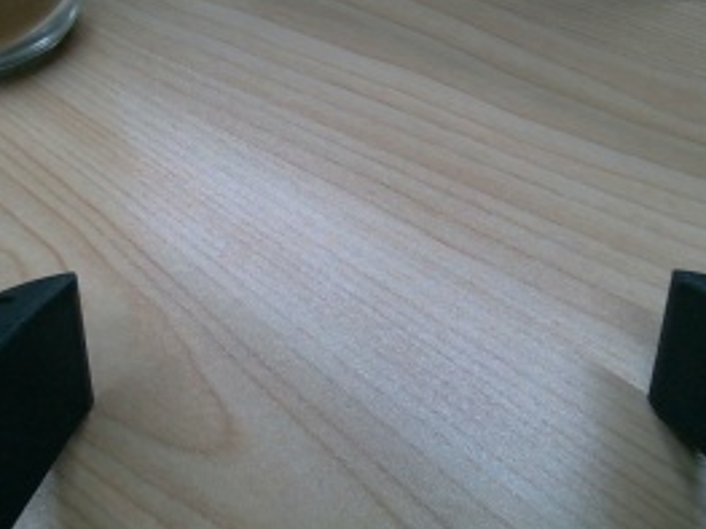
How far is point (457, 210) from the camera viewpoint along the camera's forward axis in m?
0.16

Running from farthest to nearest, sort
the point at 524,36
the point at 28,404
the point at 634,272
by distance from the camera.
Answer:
1. the point at 524,36
2. the point at 634,272
3. the point at 28,404

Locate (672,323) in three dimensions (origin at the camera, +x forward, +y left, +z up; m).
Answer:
(0.098, -0.051, -0.009)

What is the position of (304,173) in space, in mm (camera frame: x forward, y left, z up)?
(168, 14, 27)

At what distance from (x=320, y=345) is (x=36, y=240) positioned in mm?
81

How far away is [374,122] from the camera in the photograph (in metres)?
0.18

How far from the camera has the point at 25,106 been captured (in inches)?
6.99

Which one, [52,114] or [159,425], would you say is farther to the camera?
[52,114]

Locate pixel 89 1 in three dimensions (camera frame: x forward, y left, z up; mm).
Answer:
(212, 100, 100)

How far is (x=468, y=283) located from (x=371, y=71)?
88mm

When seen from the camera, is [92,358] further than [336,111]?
No

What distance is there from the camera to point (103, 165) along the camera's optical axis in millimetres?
165

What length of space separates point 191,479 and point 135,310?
1.73 inches

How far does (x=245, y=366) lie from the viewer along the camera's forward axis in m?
0.13

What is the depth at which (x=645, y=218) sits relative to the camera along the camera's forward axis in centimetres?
16.6

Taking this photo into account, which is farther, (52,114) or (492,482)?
(52,114)

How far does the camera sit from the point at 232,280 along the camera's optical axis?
14.5 centimetres

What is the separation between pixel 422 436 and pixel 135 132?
0.398ft

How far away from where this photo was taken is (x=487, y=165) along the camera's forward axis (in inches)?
6.88

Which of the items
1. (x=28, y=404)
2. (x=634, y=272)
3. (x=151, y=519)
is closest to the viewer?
(x=28, y=404)

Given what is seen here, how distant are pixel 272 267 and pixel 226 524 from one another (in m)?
0.06

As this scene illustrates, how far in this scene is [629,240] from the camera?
161mm

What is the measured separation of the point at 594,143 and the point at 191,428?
0.469 ft
